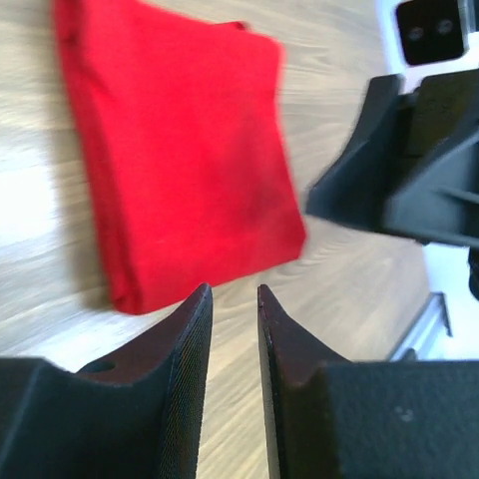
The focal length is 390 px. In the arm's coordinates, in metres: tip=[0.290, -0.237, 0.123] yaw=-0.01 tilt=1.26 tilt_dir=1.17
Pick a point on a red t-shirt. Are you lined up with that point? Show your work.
Red t-shirt: pixel (188, 150)
Spot straight below the gripper: (88, 303)
Error right in the image ~ 0.060 m
Error up in the image ~ 0.111 m
Image right, in the arm's axes = (cos(yaw), sin(yaw)) = (cos(-0.01), sin(-0.01)) = (1.000, -0.010)
Image up, in the arm's axes = (-sin(yaw), cos(yaw)) = (0.010, 1.000)
Move = error right * image right + error up * image up = 0.060 * (1.000, -0.010) + 0.111 * (0.010, 1.000) = (0.061, 0.110) m
Goal = tip + move = (0.290, -0.237) + (0.061, 0.110) = (0.351, -0.127) m
Length of the move = sqrt(0.061**2 + 0.110**2) = 0.126 m
Lined up (within 0.02 m)? 0.126 >= 0.02, so no
